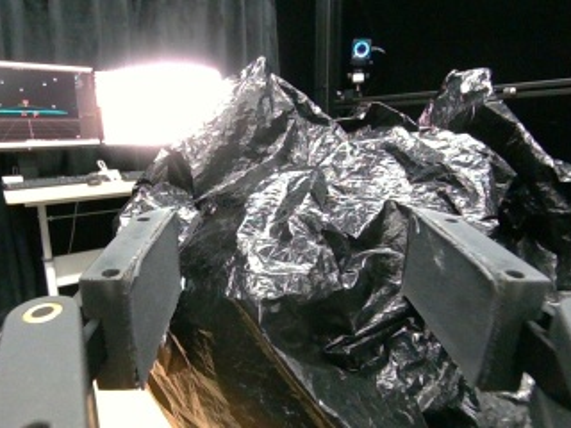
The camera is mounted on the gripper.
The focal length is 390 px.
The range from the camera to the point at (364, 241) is 119 mm.
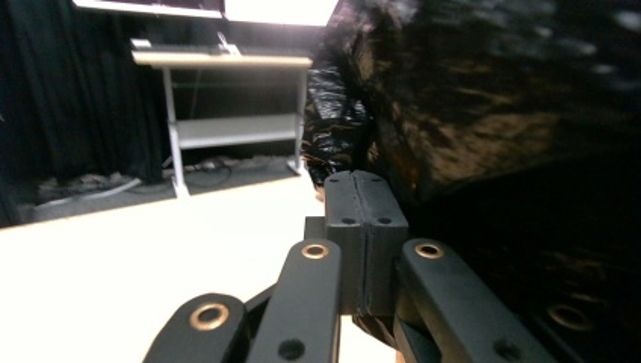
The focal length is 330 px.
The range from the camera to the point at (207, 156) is 1886 mm.
